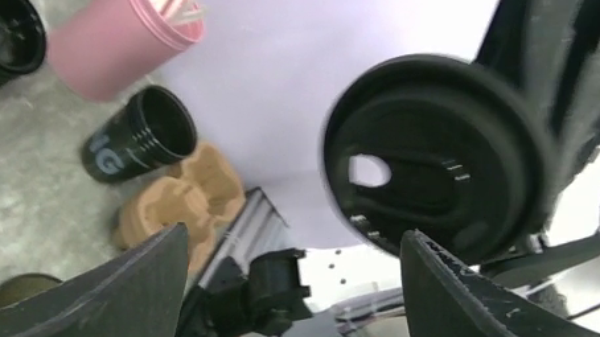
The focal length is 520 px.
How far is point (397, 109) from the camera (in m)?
0.179
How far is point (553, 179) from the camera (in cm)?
17.7
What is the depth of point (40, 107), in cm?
56.6
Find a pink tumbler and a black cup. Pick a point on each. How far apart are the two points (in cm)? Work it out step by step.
Pink tumbler: at (112, 42), depth: about 58.2 cm
Black cup: at (151, 134), depth: about 53.3 cm
Offset in the image plane: about 12.2 cm
Depth offset = 58.2 - 53.3 = 4.9 cm
Total distance = sqrt(offset in the image plane^2 + depth offset^2) = sqrt(12.2^2 + 4.9^2) = 13.1 cm
